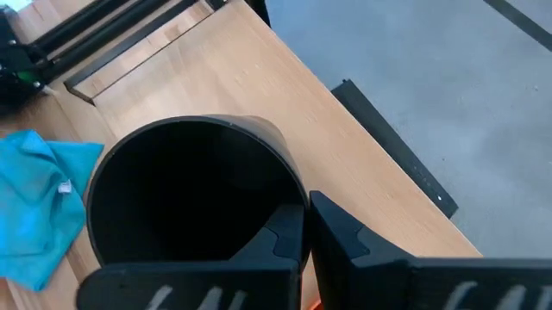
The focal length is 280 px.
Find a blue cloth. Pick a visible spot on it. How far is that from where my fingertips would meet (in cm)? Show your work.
Where the fingertips would meet: pixel (308, 203), depth ≈ 10.9 cm
Blue cloth: pixel (43, 215), depth ≈ 41.2 cm
Ahead = object depth − fingertip depth = 41.2 − 10.9 = 30.3 cm
Right of the fingertips ≈ -36.6 cm
Down from the fingertips ≈ 7.1 cm
Straight-line distance = √(ahead² + right² + down²) = √(30.3² + (-36.6)² + 7.1²) = 48.0 cm
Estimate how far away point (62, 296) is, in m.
0.393
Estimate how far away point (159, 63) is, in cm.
29.7
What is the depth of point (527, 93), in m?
1.254
